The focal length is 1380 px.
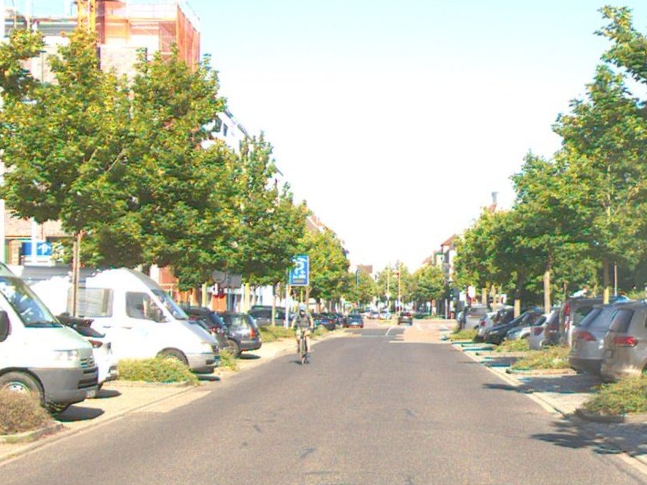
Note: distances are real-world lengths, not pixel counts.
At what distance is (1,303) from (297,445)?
5762 millimetres

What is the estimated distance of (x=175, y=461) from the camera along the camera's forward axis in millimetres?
14315

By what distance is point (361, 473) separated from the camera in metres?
13.0

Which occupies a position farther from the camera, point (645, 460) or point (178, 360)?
point (178, 360)

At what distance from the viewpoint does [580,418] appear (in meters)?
20.2

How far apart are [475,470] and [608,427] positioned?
19.4 feet

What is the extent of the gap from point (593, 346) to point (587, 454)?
12.1 m

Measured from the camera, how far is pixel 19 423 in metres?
17.6

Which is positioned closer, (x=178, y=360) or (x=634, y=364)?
(x=634, y=364)

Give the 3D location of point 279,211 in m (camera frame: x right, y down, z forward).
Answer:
(-1.92, -1.28, 61.43)

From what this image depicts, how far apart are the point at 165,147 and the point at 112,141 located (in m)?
8.94

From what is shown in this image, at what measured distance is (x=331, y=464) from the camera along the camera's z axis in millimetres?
13722

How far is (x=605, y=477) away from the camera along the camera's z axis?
1285 cm

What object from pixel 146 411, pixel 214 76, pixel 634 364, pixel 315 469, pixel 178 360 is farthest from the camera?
pixel 214 76

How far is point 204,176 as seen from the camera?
120 ft

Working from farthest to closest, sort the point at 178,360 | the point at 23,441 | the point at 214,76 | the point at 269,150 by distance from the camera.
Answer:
the point at 269,150
the point at 214,76
the point at 178,360
the point at 23,441

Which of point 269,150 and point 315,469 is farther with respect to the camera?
point 269,150

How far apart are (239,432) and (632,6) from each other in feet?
28.2

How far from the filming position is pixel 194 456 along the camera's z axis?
14.7 meters

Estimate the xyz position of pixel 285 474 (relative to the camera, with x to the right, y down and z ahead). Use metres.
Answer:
(-0.35, 2.07, 12.93)

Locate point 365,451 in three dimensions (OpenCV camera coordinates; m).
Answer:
(0.46, 2.18, 15.03)

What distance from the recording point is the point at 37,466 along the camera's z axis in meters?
14.7

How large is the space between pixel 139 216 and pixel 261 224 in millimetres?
23909
